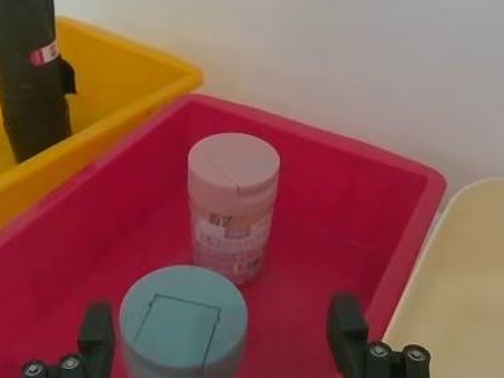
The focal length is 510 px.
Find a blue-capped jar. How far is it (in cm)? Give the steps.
Location: (184, 342)
Endpoints: (122, 352), (245, 337)
Apparent size = √((245 − 122)² + (352 − 337)²) = 124 px
True size ≈ 4.5 cm
Depth = focal length × true size / apparent size = 510 × 4.5 / 124 = 18.5 cm
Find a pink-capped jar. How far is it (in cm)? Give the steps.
Location: (233, 206)
Endpoints: (188, 201), (272, 212)
Apparent size = √((272 − 188)² + (212 − 201)²) = 85 px
True size ≈ 4.5 cm
Depth = focal length × true size / apparent size = 510 × 4.5 / 85 = 27.0 cm
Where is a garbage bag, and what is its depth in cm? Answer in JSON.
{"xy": [20, 41], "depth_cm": 31.9}
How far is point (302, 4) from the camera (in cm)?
35.9
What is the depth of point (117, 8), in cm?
46.8
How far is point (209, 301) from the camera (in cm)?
19.6
